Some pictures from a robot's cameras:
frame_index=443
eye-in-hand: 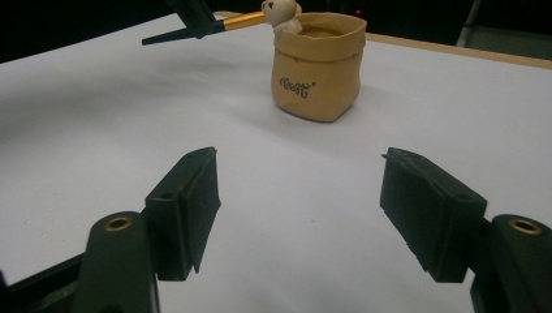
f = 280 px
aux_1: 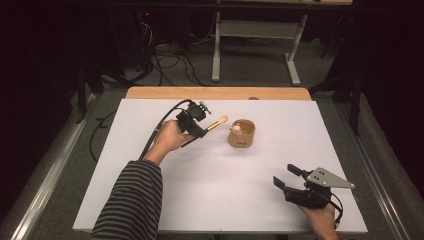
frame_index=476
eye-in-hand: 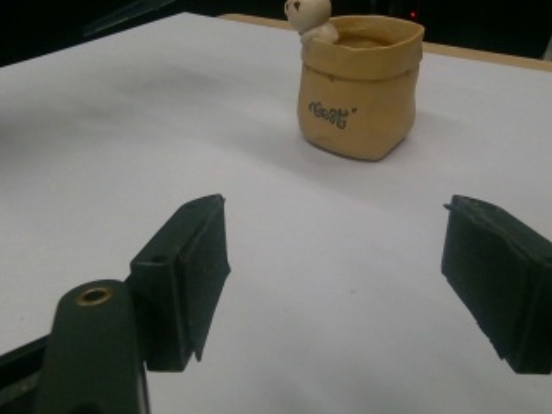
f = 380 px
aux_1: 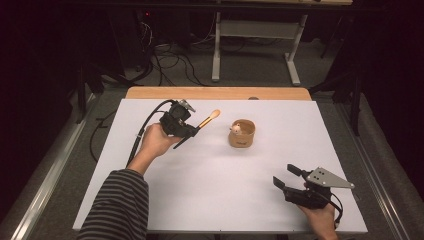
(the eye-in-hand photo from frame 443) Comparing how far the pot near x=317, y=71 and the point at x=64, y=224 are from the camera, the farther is the pot near x=317, y=71.
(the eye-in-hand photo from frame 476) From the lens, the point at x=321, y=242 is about 0.202 m away.
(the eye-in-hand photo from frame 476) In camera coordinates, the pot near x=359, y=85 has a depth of 0.222 m.
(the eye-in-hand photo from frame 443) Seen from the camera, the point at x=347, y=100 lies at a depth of 0.257 m.
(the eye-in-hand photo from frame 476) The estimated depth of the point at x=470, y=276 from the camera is 0.087 m.
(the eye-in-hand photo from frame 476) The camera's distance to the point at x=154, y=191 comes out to 0.255 m.
